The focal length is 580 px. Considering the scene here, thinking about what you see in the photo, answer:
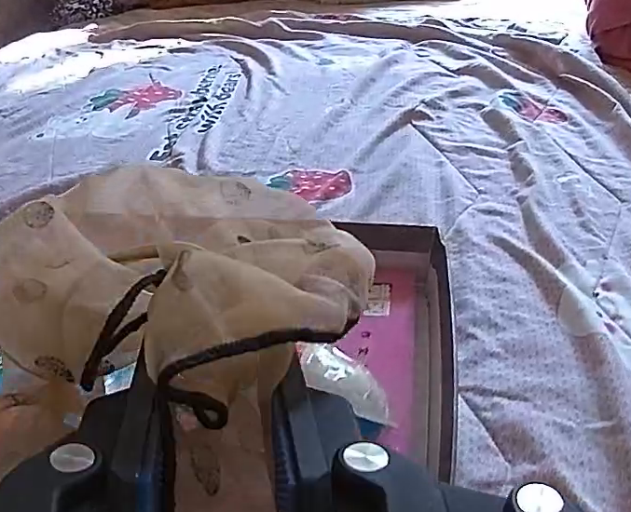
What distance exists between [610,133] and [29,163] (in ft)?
1.889

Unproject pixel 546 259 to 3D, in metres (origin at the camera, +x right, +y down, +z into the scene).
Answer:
(0.153, 0.005, 0.356)

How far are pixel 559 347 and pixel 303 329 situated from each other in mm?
244

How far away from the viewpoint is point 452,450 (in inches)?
7.97

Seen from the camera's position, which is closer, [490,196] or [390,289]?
[390,289]

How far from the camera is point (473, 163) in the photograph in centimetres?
47.4

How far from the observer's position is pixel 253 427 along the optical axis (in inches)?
3.86

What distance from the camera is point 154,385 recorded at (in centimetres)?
9.0

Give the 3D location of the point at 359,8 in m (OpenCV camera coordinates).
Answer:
(0.101, -0.495, 1.084)

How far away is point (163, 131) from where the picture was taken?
55.3 cm

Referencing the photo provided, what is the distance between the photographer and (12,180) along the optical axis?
48.0 cm

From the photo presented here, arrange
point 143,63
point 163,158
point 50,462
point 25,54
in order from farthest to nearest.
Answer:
point 25,54 → point 143,63 → point 163,158 → point 50,462

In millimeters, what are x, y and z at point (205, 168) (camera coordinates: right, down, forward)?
(-94, -75, 483)

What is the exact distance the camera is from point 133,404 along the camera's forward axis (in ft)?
0.283

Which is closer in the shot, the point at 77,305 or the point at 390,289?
the point at 77,305

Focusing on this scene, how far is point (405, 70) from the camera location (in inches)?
25.67

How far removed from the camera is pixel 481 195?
43.2 centimetres

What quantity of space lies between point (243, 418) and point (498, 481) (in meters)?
0.171

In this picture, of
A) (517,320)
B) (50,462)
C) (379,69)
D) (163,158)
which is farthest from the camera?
(379,69)

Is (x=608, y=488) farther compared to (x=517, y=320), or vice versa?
(x=517, y=320)

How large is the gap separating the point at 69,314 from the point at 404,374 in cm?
20.6

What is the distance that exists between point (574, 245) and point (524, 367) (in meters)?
0.124

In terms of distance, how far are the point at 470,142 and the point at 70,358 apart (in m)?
0.462
